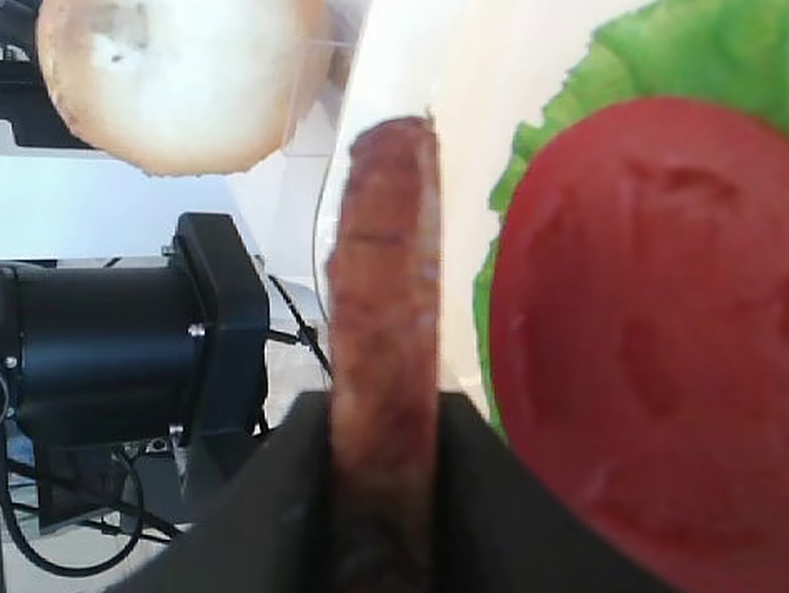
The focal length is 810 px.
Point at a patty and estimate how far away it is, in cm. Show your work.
Position in the image: (382, 287)
Endpoints: (332, 409), (437, 410)
Size in the image = √((437 − 332)² + (410 − 409)²) = 105 px
True size ≈ 1.2 cm
Distance = focal length × true size ÷ size in the image = 810 × 1.2 ÷ 105 = 9.3 cm
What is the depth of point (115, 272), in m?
0.44
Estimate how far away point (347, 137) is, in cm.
24.4
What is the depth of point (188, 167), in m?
0.29
